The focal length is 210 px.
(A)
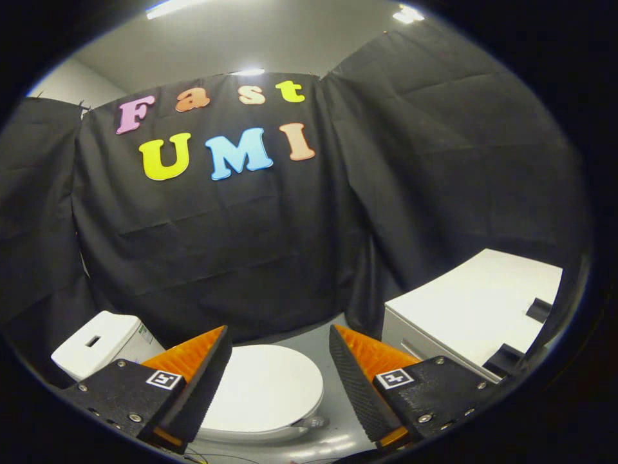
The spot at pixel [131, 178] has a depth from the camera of 876 mm.
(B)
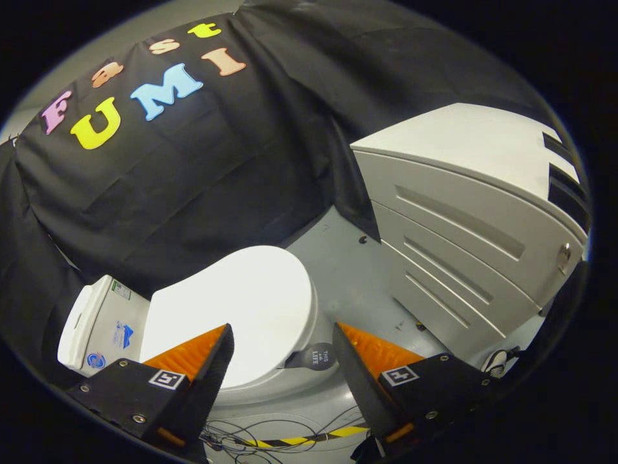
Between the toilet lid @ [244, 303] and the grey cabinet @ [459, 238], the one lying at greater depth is the toilet lid.
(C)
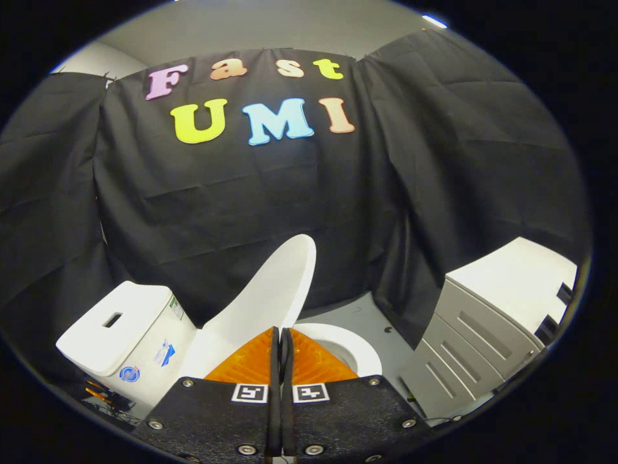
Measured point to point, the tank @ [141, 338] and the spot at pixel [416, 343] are 1158 mm apart.
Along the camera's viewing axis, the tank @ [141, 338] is 266 mm out.
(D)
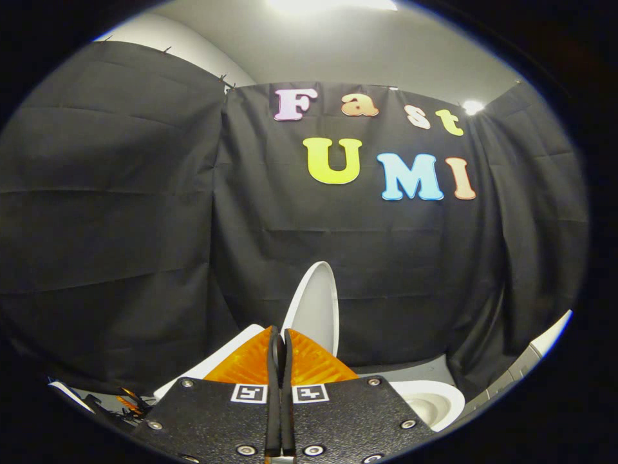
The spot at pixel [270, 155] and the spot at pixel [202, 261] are 762 mm apart.
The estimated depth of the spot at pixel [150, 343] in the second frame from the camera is 324 mm.
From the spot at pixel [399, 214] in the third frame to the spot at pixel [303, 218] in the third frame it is 571 mm.
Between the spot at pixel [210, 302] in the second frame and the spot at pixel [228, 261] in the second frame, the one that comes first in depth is the spot at pixel [210, 302] in the second frame.
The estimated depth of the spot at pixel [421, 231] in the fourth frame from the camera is 1069 mm.
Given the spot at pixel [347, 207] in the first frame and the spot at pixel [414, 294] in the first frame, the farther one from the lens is the spot at pixel [347, 207] in the first frame.
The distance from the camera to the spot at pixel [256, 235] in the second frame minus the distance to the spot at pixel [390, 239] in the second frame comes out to 759 mm.
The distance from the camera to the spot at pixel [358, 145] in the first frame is 1134 mm.
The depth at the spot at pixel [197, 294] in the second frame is 408 mm.
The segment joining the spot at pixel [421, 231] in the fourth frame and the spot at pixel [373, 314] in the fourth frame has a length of 585 mm.
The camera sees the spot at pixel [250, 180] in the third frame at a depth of 1073 mm.
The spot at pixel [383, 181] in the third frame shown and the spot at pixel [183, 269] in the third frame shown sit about 1314 mm from each other.
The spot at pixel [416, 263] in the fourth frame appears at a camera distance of 1048 mm.
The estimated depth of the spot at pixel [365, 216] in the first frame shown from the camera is 1153 mm.
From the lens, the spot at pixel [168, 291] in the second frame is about 450 mm away.
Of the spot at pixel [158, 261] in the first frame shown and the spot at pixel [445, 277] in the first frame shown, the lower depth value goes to the spot at pixel [445, 277] in the first frame shown.
